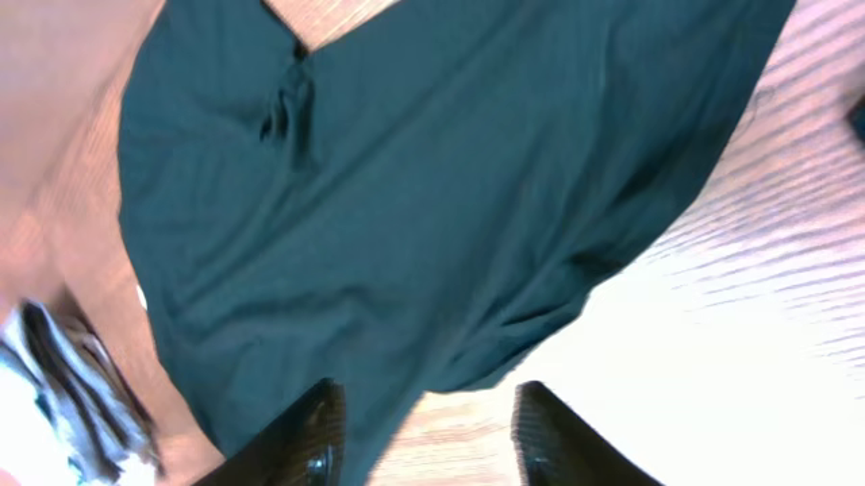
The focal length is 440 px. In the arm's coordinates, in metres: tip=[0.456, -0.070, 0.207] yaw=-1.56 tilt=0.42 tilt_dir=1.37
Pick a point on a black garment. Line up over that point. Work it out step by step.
Black garment: at (395, 189)
Going straight down, the gripper lands at: (564, 193)
Error right in the image: about -0.123 m
Error up in the image: about -0.010 m
Image right, in the arm's axes = (cos(yaw), sin(yaw)) = (cos(-1.56), sin(-1.56)) = (0.011, -1.000)
Image up, in the arm's axes = (-sin(yaw), cos(yaw)) = (1.000, 0.011)
Move = error right * image right + error up * image up = -0.123 * (0.011, -1.000) + (-0.010) * (1.000, 0.011) = (-0.011, 0.123) m
Target = tip + move = (0.456, -0.070) + (-0.011, 0.123) = (0.445, 0.053) m
Distance to move = sqrt((-0.011)^2 + 0.123^2) = 0.123 m
Lined up already (within 0.02 m)? 0.123 >= 0.02, so no
